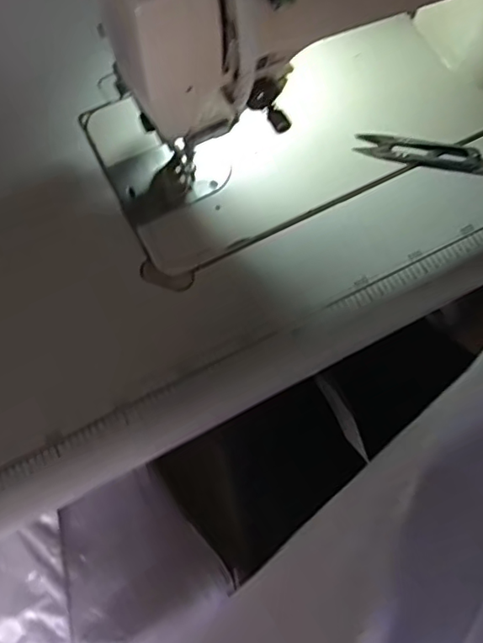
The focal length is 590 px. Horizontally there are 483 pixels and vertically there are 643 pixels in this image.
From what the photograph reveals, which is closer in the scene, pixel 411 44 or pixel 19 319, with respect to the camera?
pixel 19 319

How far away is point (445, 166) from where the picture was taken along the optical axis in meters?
0.51

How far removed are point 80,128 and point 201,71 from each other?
21.0cm

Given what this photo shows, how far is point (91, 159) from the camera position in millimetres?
484

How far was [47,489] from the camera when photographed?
19.36 inches

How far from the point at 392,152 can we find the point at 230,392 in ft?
0.82

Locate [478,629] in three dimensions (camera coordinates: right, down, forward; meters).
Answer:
(0.163, 0.211, 0.450)

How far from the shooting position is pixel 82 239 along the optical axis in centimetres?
49.5

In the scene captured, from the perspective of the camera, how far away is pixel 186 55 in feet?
1.01

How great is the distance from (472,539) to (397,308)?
172 mm

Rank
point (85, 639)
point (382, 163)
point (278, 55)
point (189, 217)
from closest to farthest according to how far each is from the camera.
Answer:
point (278, 55) → point (189, 217) → point (382, 163) → point (85, 639)

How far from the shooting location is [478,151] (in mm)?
500

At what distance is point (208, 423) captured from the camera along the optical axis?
1.679ft

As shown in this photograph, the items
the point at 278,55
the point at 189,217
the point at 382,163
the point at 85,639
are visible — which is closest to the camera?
the point at 278,55

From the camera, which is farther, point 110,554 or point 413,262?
point 110,554

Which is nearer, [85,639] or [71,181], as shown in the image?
[71,181]

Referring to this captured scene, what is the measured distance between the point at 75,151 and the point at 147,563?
1.994ft

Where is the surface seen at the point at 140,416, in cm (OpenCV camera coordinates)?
(-8.7, 7.8, 50.6)

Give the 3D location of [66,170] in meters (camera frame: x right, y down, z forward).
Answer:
(-0.150, -0.130, 0.481)

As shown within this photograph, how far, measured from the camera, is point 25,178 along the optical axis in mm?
478

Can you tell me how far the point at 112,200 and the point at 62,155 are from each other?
0.06m

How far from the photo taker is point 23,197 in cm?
47.9

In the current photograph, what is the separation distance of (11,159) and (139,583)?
617 millimetres
